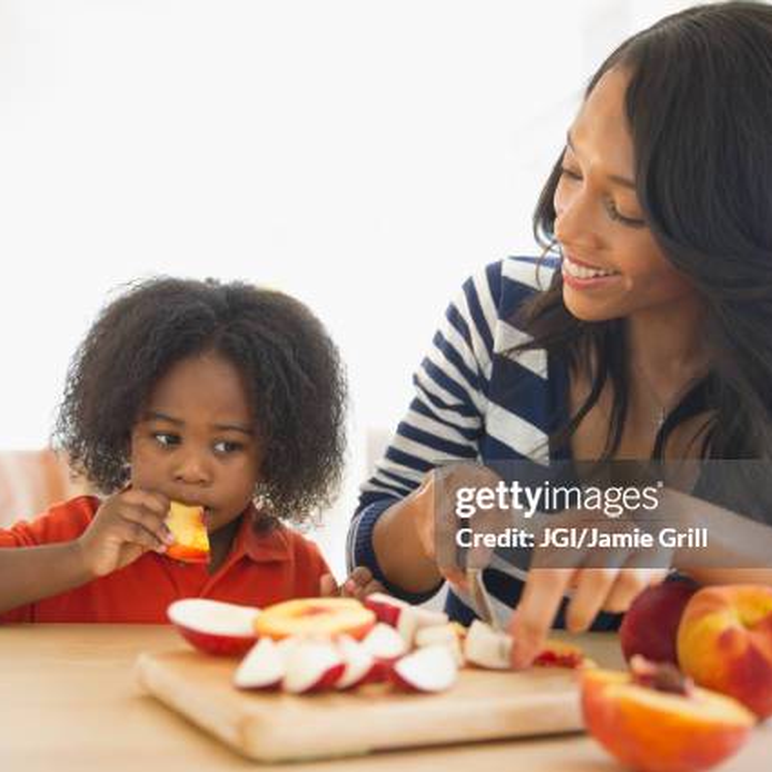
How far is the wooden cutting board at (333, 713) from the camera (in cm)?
72.8
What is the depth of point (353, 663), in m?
0.759
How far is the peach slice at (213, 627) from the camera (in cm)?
87.9
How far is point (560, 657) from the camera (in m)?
0.882
